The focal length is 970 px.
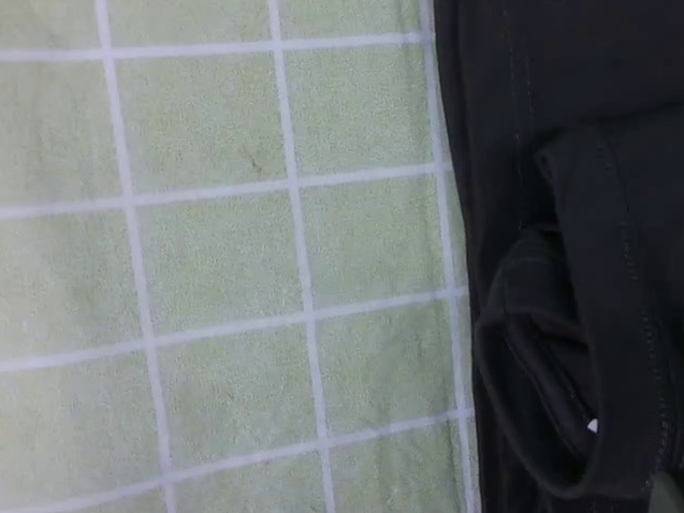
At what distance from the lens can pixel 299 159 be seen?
28.5cm

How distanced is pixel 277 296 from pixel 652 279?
5.04 inches

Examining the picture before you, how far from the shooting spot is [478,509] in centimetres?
30.9

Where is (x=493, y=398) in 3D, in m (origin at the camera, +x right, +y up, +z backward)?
(0.047, -0.045, -0.301)

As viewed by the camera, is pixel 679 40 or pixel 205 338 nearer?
pixel 205 338

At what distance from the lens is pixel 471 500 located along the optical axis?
308 millimetres

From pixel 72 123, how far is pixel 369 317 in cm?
10.1

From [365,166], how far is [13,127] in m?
0.099

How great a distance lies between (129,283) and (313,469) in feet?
0.255

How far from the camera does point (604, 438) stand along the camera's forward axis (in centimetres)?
31.1

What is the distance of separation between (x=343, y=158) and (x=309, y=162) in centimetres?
1.0

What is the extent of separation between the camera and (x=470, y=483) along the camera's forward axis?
1.008 feet

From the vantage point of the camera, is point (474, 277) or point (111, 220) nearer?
point (111, 220)

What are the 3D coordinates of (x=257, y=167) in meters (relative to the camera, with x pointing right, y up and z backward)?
(-0.024, 0.025, -0.280)

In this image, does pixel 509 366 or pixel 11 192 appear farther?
pixel 509 366

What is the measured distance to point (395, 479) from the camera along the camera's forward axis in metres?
0.298

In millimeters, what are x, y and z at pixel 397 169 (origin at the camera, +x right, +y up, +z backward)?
(17, 27, -295)

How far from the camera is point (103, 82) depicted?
0.264m

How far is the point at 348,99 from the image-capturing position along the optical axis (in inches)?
11.37

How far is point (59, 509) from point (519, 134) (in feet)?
0.574

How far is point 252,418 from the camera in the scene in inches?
11.10
